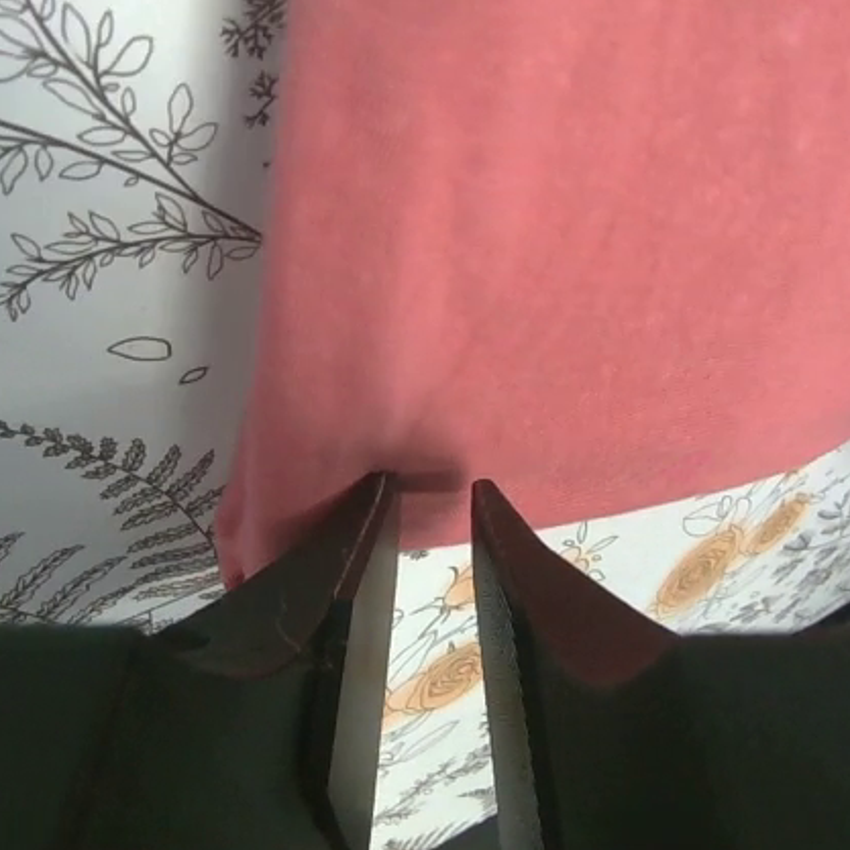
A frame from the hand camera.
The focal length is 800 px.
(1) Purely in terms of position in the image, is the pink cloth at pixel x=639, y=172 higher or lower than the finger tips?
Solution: Higher.
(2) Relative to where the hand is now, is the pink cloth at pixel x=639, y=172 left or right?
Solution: Right.
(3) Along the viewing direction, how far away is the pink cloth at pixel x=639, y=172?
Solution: 13.7 cm.
